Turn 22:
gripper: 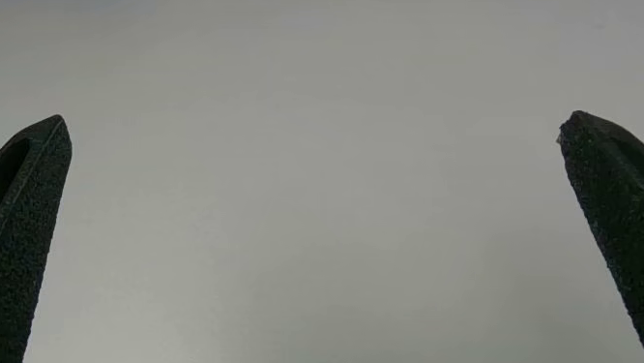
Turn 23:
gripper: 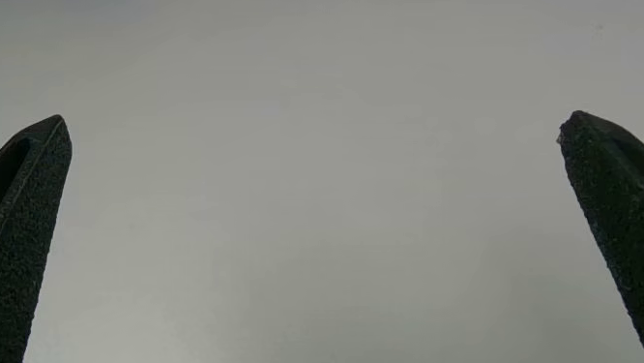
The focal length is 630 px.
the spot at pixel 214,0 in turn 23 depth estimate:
16.9 in.
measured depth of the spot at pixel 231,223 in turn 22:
11.2 in.
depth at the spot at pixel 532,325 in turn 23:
9.4 in.
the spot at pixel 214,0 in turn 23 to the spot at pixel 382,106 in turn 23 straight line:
6.7 in.
